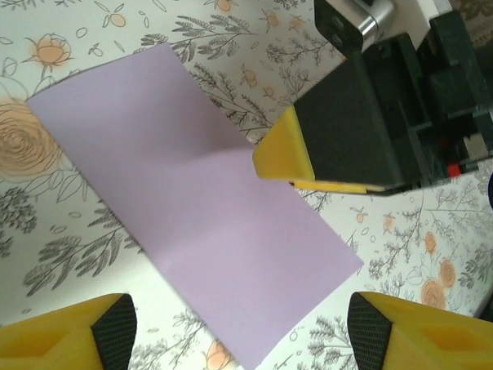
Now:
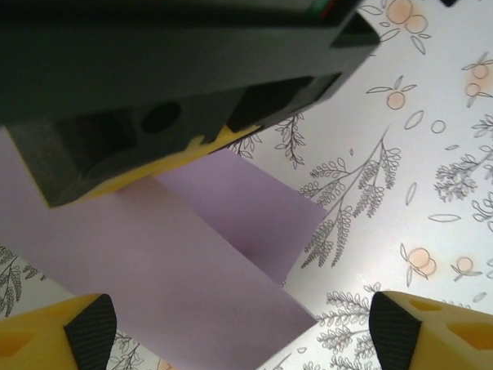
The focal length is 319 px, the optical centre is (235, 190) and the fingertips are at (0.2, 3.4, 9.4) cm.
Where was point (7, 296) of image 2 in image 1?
[101, 257]
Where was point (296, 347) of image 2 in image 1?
[296, 350]
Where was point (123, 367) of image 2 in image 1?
[182, 345]
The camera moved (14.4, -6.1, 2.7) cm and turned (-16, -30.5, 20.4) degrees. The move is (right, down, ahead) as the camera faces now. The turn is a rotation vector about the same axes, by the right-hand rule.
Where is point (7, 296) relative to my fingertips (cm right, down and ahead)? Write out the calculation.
In image 1: (101, 257)
Lens distortion: small
Corrected for the turn = (101, 257) rotated by (16, 30.5, -20.4) degrees = (290, 175)
Shift in x = 290 - 7 = 283 px
Pixels from centre = 290 - 235 = 55 px
Depth = (focal length * move right - pixels from centre * move ahead) / shift = (319 * 14.4 - 55 * 2.7) / 283 = (4593.6 - 148.5) / 283 = 4445.1 / 283 = 15.7 cm
Right of the camera ≈ -11.4 cm
Down from the camera ≈ 5.3 cm
From the fingertips = (right, down, depth) - fingertips = (-11.4, 5.3, 15.7) - (0.2, 3.4, 9.4) = (-11.6, 1.9, 6.3) cm
Would closing now pinch that exact spot? no
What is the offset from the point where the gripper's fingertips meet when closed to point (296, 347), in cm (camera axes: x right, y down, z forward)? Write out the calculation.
In image 1: (296, 350)
Lens distortion: small
Corrected for the turn = (296, 350) rotated by (16, 30.5, -20.4) degrees = (550, 212)
Shift in x = 550 - 296 = 254 px
Pixels from centre = 550 - 235 = 315 px
Depth = (focal length * move right - pixels from centre * move ahead) / shift = (319 * 14.4 - 315 * 2.7) / 254 = (4593.6 - 850.5) / 254 = 3743.1 / 254 = 14.7 cm
Right of the camera = (x - centre x) * depth / focal length = (296 - 235) * 14.7 / 319 = 2.8 cm
Down from the camera = (y - centre y) * depth / focal length = (347 - 190) * 14.7 / 319 = 7.2 cm
From the fingertips = (right, down, depth) - fingertips = (2.8, 7.2, 14.7) - (0.2, 3.4, 9.4) = (2.6, 3.8, 5.3) cm
Would closing now pinch that exact spot? no
